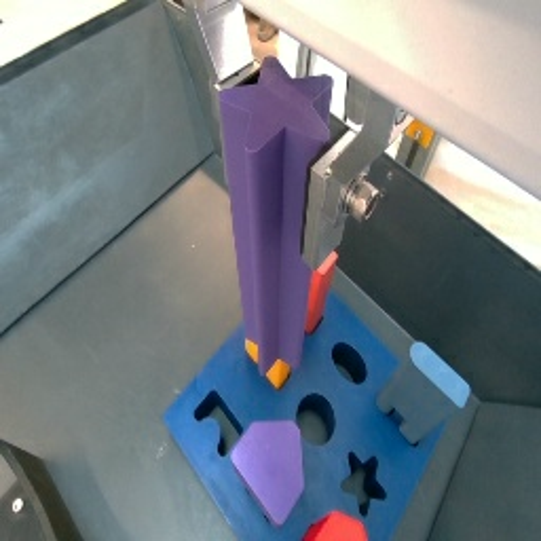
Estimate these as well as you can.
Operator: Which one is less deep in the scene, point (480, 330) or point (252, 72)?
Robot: point (252, 72)
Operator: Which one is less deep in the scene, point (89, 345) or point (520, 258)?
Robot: point (520, 258)
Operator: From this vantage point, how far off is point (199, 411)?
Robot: 0.375 m
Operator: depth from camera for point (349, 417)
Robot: 0.364 m
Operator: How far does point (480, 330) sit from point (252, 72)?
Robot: 0.383 m
